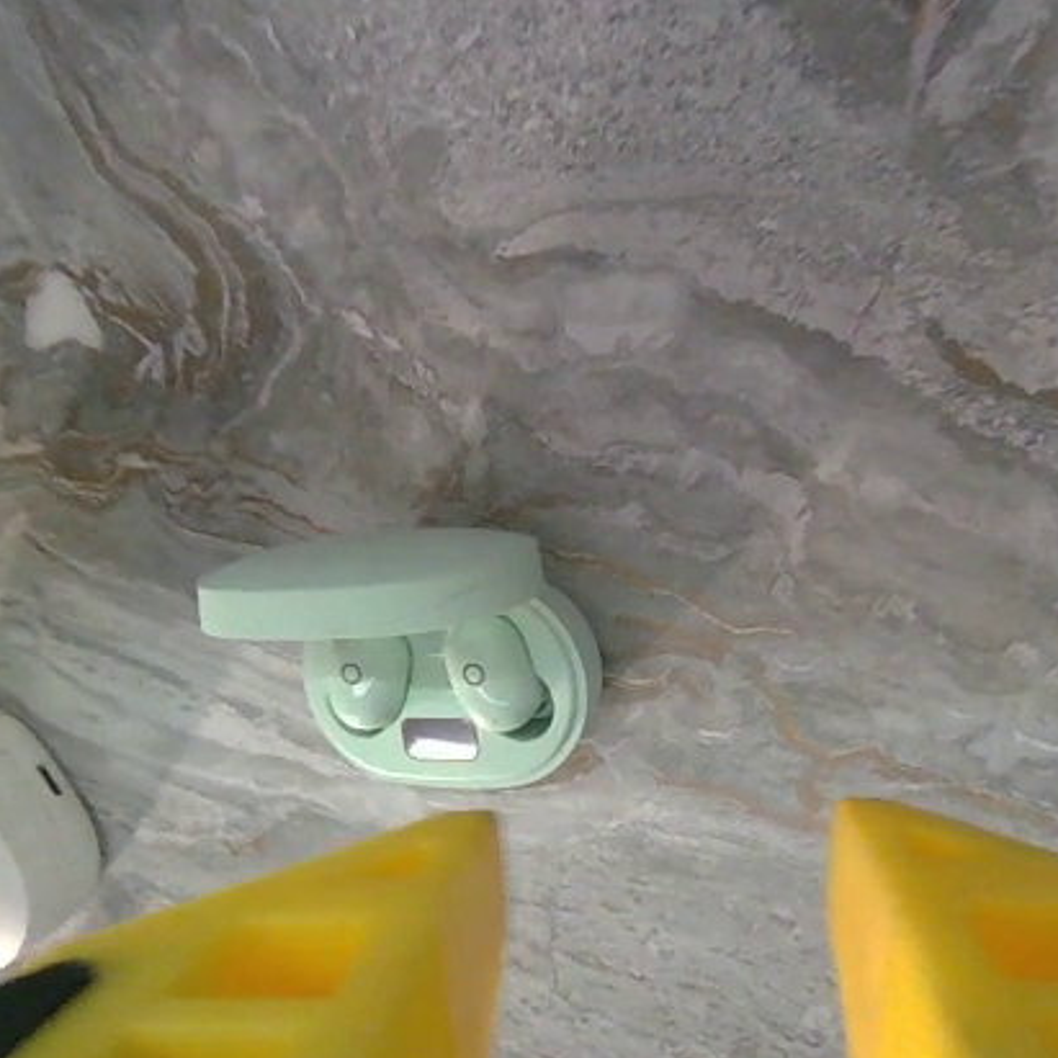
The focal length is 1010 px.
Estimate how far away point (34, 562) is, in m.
0.236
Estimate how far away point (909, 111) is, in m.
0.166
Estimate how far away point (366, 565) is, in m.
0.158
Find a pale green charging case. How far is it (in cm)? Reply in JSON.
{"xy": [400, 585], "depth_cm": 14.8}
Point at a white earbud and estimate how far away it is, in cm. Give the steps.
Pixel: (495, 683)
Endpoints: (454, 693), (531, 657)
Size in the image = √((531 − 454)² + (693 − 657)²) = 85 px
True size ≈ 1.5 cm
Depth = focal length × true size ÷ size in the image = 1010 × 1.5 ÷ 85 = 17.8 cm
